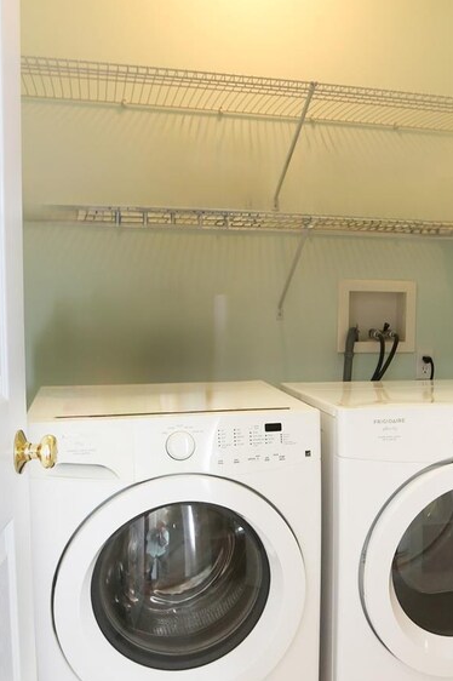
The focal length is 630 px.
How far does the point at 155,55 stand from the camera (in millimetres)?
2174

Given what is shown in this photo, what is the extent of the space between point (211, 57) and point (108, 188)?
0.57 m

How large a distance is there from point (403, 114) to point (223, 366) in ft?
3.77

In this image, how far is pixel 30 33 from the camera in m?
2.09

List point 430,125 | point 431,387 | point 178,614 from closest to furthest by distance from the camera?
1. point 178,614
2. point 431,387
3. point 430,125

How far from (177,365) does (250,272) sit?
1.38ft

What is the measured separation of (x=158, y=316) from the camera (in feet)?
7.17

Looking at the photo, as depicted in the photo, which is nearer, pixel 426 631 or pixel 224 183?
pixel 426 631

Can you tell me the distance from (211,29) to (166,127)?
363 millimetres

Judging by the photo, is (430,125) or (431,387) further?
(430,125)

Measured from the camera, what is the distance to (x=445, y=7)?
2403mm

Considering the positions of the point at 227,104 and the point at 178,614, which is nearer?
the point at 178,614

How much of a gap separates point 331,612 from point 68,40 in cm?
190

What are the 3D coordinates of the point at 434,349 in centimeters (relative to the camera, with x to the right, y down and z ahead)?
(81, 4, 243)

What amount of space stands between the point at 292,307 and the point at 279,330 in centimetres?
10

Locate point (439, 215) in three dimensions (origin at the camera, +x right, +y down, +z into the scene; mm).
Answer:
(812, -474, 2423)

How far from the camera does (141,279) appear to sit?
7.14 feet

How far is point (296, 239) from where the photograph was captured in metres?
2.30

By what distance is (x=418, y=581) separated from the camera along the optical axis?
1621mm

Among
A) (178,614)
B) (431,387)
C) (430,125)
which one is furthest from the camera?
(430,125)

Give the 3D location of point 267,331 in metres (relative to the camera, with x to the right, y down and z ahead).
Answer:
(0.15, -0.03, 2.29)

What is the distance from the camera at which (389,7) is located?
7.73 ft

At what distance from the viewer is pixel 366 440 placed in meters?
1.53
